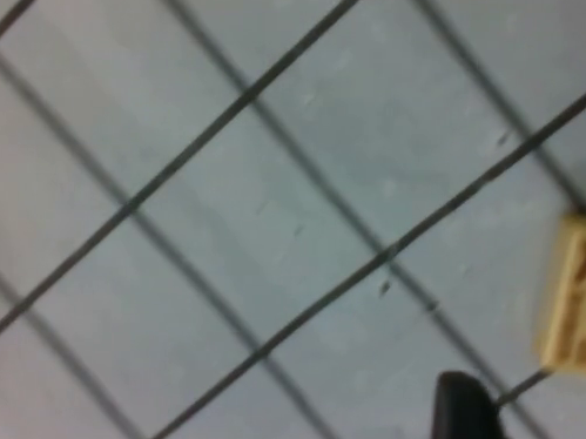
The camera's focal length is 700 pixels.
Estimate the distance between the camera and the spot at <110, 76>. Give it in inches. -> 15.0
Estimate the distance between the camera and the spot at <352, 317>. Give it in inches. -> 16.0
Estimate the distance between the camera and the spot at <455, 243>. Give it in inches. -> 15.4
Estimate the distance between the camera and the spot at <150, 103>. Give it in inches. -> 15.1
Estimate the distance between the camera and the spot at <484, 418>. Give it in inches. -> 3.8
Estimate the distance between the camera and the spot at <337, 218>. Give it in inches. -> 15.5
